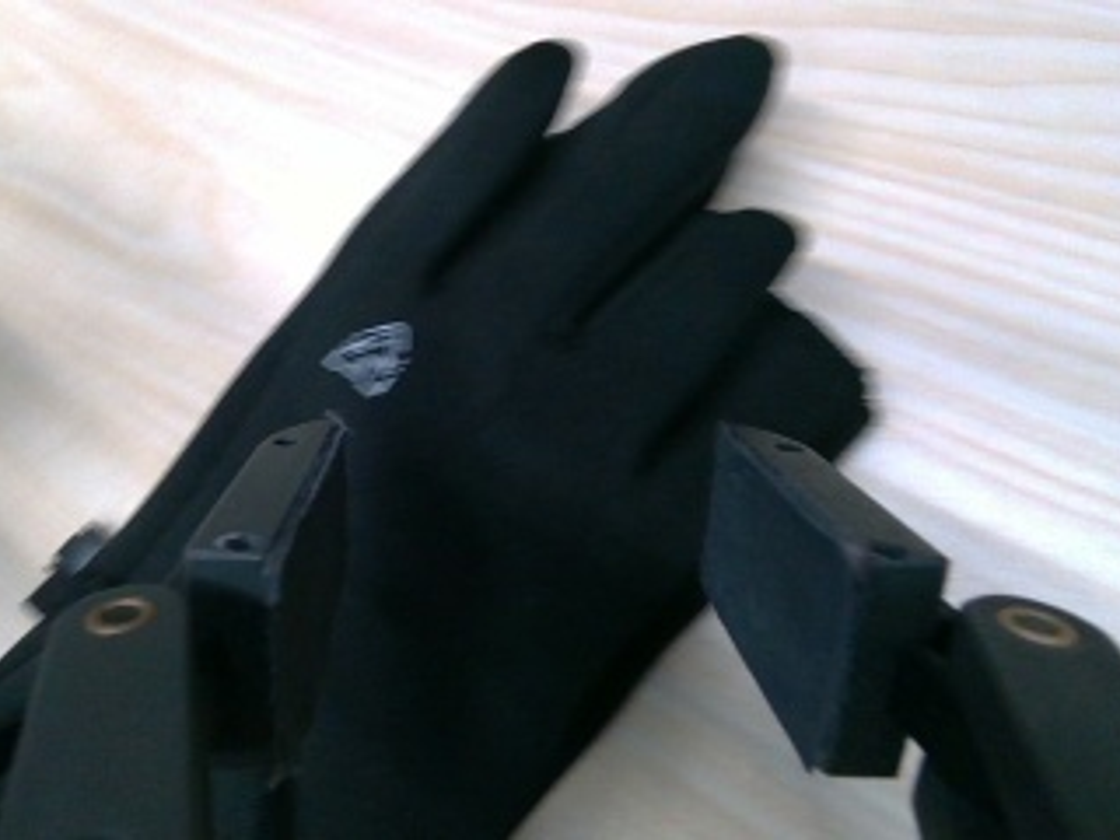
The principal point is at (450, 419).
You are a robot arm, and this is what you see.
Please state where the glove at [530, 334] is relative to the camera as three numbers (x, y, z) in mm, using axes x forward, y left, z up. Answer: [152, -16, 17]
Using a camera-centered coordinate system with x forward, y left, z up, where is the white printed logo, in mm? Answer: [159, 18, 13]
